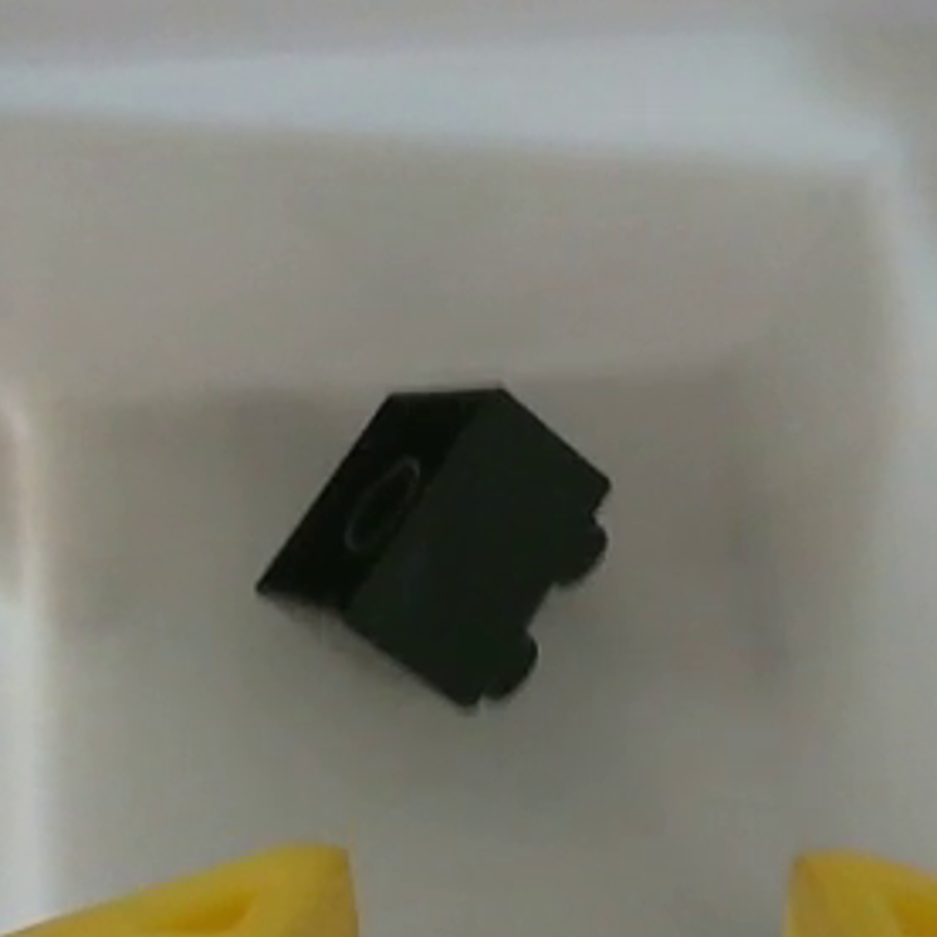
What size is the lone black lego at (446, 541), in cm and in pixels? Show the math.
Real size ~ 3.1 cm
Opposite edges: (380, 648), (529, 410)
Apparent size = sqrt((529 - 380)**2 + (648 - 410)**2) = 281 px
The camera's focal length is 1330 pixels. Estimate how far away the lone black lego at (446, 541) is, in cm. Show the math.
Distance = focal length * real size / apparent size = 1330 * 3.1 / 281 = 14.7 cm
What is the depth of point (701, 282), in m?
0.159
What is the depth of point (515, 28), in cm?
11.3
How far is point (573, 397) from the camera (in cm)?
18.4
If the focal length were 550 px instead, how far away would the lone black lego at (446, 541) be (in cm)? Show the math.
Distance = focal length * real size / apparent size = 550 * 3.1 / 281 = 6.1 cm
